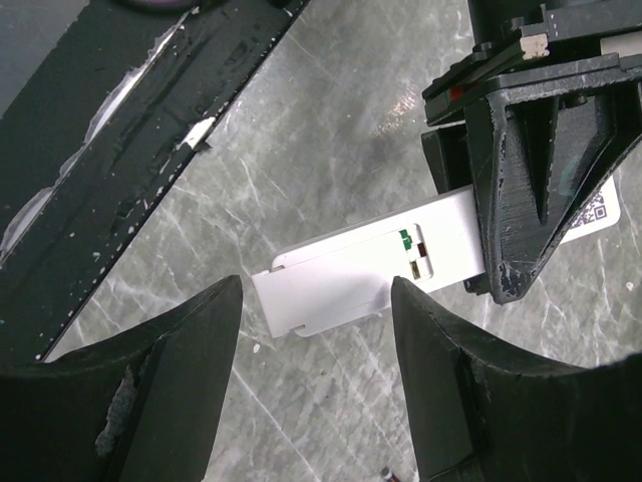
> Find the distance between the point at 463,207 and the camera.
15.9 cm
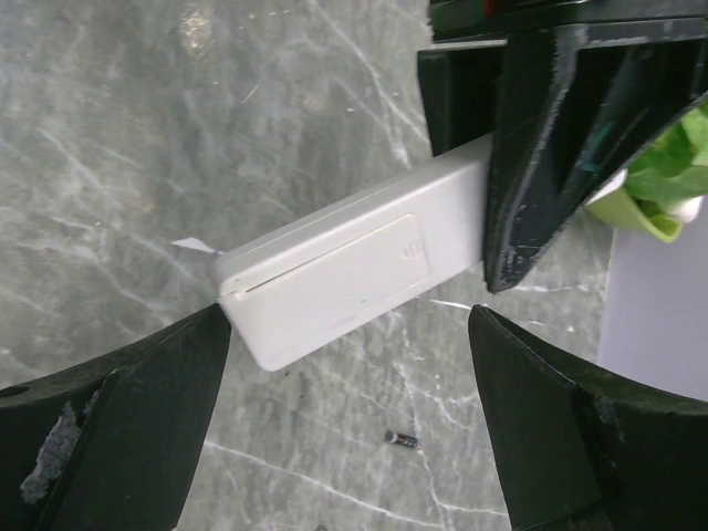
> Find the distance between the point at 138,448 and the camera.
9.1 cm
